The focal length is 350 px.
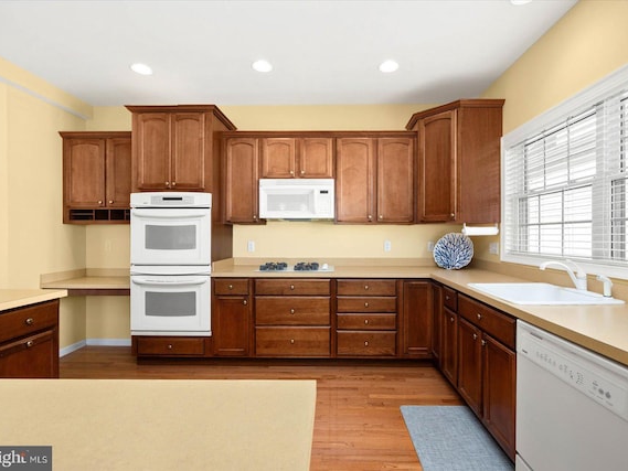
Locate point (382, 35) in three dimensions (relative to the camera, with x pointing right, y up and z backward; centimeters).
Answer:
(50, 144, -253)

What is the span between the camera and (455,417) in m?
2.36

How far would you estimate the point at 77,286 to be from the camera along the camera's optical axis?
337cm

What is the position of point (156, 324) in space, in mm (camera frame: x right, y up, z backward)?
(-1438, -817, -3306)

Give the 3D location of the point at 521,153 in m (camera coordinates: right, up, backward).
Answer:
(1.70, 0.67, -2.82)

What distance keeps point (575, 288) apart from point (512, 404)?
2.78 ft

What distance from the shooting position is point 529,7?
2156 millimetres

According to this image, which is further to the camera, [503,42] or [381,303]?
[381,303]

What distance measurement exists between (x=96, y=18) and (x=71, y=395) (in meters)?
2.61

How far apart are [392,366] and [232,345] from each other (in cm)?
150

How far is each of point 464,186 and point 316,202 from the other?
4.53 ft

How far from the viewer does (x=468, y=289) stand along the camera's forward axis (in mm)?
2313

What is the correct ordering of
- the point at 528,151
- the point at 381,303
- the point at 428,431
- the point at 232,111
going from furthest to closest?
the point at 232,111 > the point at 381,303 > the point at 528,151 > the point at 428,431

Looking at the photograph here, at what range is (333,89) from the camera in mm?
3479

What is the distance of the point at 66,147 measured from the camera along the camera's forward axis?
12.2 feet

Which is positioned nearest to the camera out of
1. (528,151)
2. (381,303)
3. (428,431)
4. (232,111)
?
(428,431)

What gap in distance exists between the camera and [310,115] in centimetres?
388

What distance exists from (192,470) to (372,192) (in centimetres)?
325

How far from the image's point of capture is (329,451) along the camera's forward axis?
6.72 ft

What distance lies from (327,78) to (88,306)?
351 cm

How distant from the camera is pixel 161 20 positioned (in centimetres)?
242

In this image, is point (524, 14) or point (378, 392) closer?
point (524, 14)

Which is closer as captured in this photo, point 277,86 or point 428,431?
point 428,431
